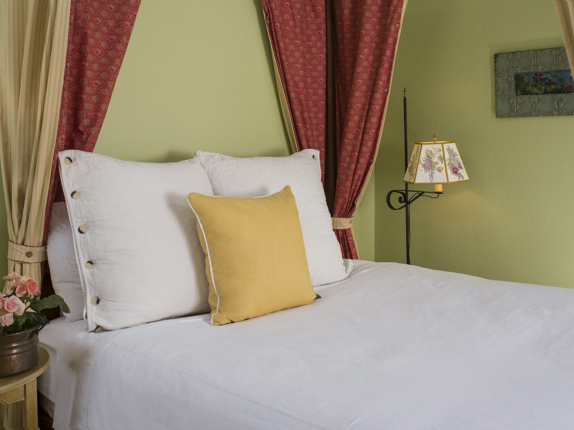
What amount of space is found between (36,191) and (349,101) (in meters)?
1.78

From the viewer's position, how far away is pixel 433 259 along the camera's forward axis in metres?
3.27

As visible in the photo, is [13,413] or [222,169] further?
[222,169]

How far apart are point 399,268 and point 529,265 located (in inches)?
44.0

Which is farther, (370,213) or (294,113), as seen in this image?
(370,213)

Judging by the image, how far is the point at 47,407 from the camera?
1.61m

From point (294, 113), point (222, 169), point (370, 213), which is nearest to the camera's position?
point (222, 169)

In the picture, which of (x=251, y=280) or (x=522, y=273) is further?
(x=522, y=273)

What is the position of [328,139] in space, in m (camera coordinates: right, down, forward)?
(0.26, -0.47, 2.97)

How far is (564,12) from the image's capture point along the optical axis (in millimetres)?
531

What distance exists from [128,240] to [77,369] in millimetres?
429

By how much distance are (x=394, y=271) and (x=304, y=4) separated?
1.65 m

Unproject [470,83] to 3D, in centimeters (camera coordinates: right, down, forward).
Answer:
(113, -82, 295)

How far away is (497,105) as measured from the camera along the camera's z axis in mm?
2856

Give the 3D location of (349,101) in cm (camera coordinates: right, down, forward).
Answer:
(37, -67, 283)

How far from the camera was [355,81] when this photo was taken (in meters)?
2.78

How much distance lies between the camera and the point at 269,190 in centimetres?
207

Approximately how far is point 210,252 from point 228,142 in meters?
1.02

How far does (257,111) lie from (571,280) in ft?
6.67

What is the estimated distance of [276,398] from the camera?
109cm

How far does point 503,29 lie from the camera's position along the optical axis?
2.80 metres

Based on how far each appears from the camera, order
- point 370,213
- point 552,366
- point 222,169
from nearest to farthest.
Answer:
point 552,366, point 222,169, point 370,213

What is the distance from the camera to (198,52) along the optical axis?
7.80ft
